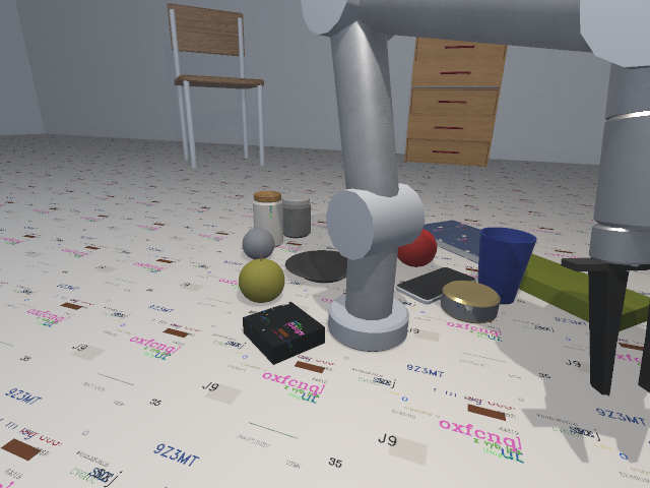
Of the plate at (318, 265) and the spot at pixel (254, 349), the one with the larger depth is the plate at (318, 265).
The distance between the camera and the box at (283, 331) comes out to 46.9 cm.
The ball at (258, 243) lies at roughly 72.6 cm from the camera.
